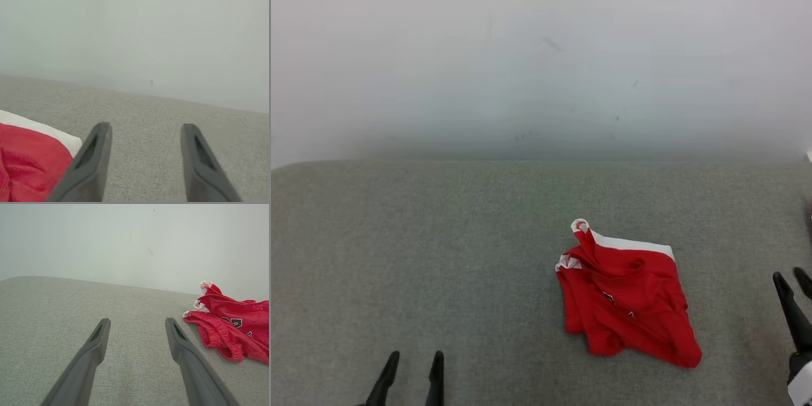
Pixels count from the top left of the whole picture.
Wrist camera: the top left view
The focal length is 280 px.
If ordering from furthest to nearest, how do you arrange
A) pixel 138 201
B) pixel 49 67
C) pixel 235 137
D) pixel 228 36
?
pixel 49 67
pixel 228 36
pixel 235 137
pixel 138 201

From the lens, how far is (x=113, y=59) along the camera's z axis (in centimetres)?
67.3

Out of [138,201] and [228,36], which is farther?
[228,36]

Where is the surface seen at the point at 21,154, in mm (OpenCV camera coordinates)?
(-98, 47, 246)

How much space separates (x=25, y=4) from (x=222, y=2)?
0.455 meters

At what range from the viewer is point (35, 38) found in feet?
2.313

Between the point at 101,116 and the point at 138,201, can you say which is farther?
the point at 101,116

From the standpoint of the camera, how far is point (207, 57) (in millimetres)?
606

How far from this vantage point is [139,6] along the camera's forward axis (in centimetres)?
58.8

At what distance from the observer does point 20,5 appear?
668mm

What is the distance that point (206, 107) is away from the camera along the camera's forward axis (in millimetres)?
400

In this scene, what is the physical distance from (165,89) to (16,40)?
16.03 inches

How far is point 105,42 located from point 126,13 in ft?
0.297

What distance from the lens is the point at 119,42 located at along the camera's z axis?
0.645 meters

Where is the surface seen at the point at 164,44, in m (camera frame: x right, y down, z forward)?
(0.068, -0.126, 0.617)

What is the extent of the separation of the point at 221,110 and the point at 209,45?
0.239 m

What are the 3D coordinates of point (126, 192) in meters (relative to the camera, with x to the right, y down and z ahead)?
(-0.007, 0.082, 0.252)

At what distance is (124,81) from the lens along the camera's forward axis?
697mm

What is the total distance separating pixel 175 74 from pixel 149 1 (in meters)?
0.176

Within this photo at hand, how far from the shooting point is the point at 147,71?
66.4 cm

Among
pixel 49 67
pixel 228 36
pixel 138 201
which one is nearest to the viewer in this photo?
pixel 138 201

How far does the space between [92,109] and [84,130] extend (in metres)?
0.053

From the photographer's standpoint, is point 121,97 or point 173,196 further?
point 121,97
